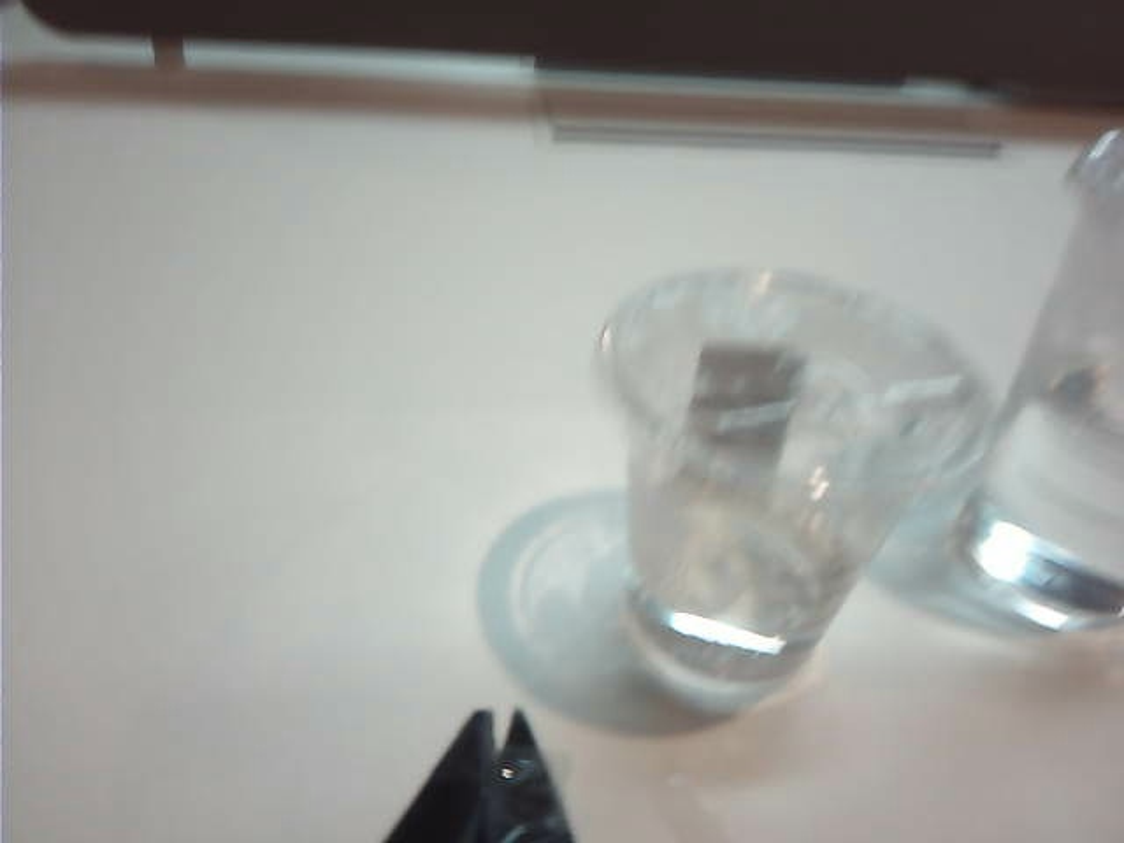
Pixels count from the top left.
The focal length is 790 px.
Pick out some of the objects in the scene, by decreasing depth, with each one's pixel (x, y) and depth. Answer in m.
1. clear drinking glass: [1044, 529]; 0.259 m
2. clear drinking glass: [782, 424]; 0.202 m

